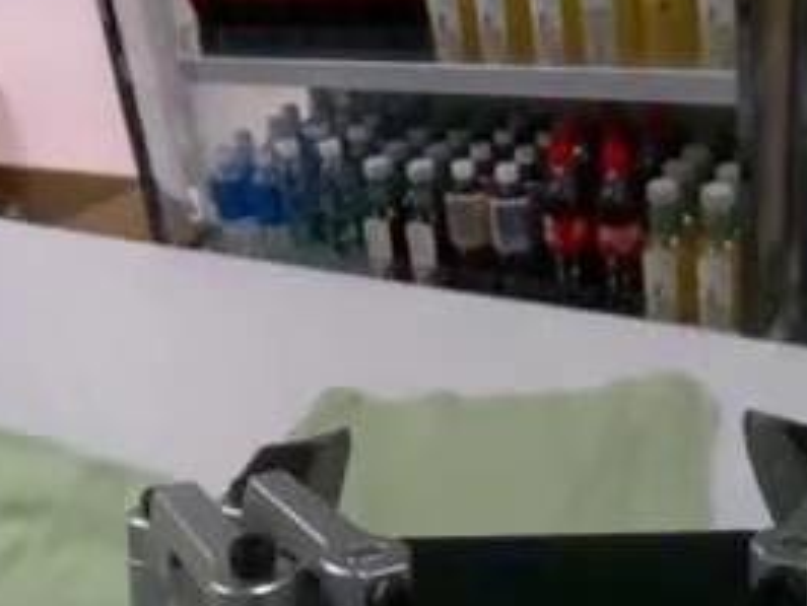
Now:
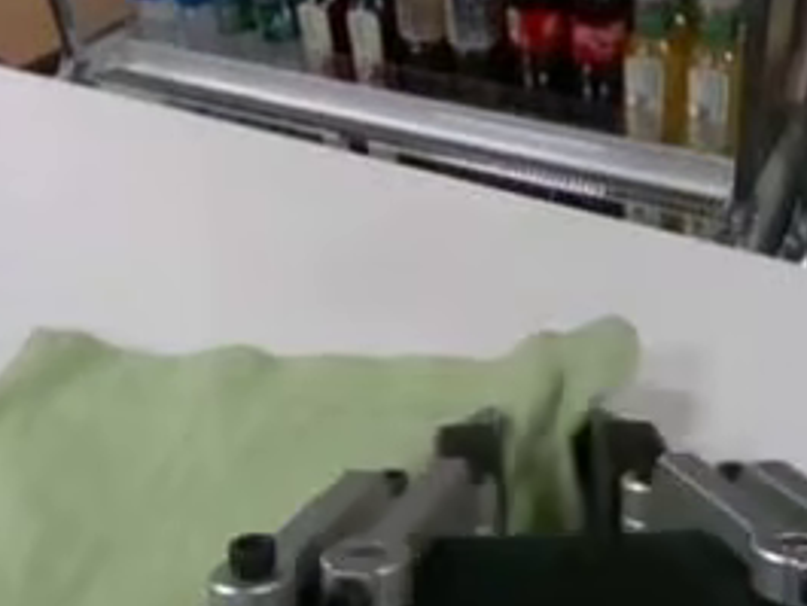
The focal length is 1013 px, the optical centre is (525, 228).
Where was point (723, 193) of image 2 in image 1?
hidden
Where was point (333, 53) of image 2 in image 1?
[393, 259]
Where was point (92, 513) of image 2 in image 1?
[377, 471]
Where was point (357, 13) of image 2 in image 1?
[414, 225]
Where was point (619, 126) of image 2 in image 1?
[641, 310]
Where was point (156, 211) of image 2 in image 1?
[366, 331]
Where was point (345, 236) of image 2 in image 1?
[488, 338]
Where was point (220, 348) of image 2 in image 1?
[428, 395]
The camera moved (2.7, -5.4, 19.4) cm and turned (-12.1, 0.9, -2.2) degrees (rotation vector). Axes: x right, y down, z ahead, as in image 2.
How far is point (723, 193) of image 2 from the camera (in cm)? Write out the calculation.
In image 1: hidden, so can't triangulate
Depth by eye ≈ 104.4 cm
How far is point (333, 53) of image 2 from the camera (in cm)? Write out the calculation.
In image 1: (393, 259)
Lens distortion: small
With the camera's turn undone = (393, 259) rotated by (12.1, -0.9, 2.2) degrees = (377, 37)
Parallax in x = 377 - 333 = 44 px
Pixels from centre = 377 - 525 = -148 px
Depth = (focal length * move right - pixels from centre * move ahead) / parallax = (1013 * 2.7 - (-148) * 19.4) / 44 = (2735.1 - (-2871.2)) / 44 = 5606.3 / 44 = 127.4 cm
